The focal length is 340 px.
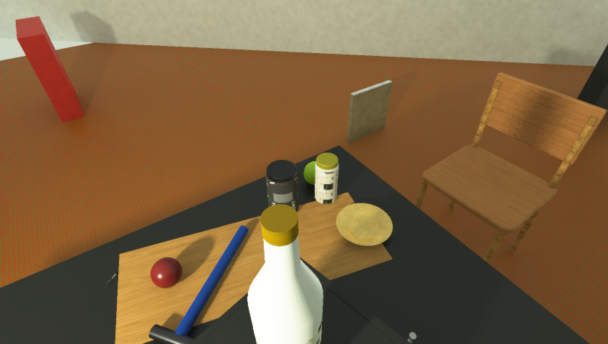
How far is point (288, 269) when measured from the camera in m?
0.294

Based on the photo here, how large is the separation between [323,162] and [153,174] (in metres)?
1.786

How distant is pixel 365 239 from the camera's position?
868 millimetres

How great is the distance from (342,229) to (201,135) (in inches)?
80.35

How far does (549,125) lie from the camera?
4.716ft

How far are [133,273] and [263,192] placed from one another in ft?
1.275

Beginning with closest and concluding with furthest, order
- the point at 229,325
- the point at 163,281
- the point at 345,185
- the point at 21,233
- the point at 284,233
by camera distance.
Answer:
1. the point at 284,233
2. the point at 229,325
3. the point at 163,281
4. the point at 345,185
5. the point at 21,233

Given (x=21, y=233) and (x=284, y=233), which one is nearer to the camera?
(x=284, y=233)

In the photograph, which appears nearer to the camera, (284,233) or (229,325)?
(284,233)

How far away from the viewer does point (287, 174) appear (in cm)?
85.0

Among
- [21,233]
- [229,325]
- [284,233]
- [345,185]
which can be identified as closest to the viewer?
[284,233]

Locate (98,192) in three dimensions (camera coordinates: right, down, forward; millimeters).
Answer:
(-1307, 130, 2194)

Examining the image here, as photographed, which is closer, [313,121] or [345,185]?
[345,185]

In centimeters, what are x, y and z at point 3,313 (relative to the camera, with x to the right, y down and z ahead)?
(-63.9, 30.2, 73.4)

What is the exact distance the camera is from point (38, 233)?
6.380 ft

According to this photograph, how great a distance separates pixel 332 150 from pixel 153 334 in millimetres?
737

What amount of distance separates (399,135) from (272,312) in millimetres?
2481

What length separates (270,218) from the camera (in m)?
0.272

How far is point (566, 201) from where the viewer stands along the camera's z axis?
6.888 feet

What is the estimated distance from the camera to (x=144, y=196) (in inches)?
85.06

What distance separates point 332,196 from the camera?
3.112 ft

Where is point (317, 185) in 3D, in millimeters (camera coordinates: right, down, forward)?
(38, 36, 931)

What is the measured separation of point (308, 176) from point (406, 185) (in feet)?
4.529
